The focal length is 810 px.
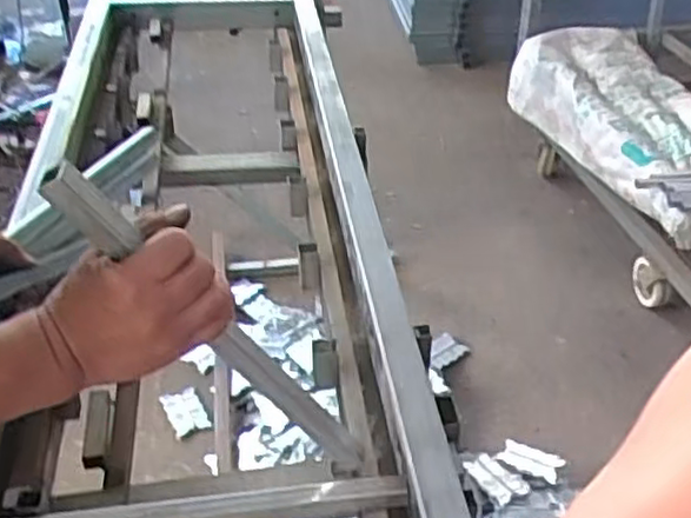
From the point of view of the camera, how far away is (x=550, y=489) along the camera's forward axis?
1684 millimetres

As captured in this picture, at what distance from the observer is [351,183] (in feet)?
3.658

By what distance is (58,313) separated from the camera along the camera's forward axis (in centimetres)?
54.9

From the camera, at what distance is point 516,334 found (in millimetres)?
2164

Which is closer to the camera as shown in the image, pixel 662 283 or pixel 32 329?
pixel 32 329

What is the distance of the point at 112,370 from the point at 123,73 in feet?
3.465

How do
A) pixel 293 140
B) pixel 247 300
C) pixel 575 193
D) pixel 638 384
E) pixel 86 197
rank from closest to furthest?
pixel 86 197, pixel 293 140, pixel 638 384, pixel 247 300, pixel 575 193

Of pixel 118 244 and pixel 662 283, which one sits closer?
pixel 118 244

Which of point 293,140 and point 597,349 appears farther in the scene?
point 597,349

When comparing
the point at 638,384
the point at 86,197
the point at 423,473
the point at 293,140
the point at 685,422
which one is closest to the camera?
the point at 685,422

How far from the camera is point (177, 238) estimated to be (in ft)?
1.771

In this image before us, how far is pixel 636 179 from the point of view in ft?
6.709

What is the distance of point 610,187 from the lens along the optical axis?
2.242 m

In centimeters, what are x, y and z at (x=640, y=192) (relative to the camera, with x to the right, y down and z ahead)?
(75.7, -17.0, 202.3)

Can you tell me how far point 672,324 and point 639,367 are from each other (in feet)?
0.843

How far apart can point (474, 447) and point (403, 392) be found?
106.2cm

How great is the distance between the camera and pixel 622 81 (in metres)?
2.494

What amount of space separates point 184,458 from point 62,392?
53.28 inches

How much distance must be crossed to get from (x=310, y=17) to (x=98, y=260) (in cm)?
119.6

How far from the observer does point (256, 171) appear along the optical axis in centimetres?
129.1

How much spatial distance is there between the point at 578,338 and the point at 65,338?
1.837 m

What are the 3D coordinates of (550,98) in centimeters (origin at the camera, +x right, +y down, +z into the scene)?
(65.1, -51.1, 252.9)

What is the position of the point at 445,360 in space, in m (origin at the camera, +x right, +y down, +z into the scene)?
(0.257, 0.261, 2.062)
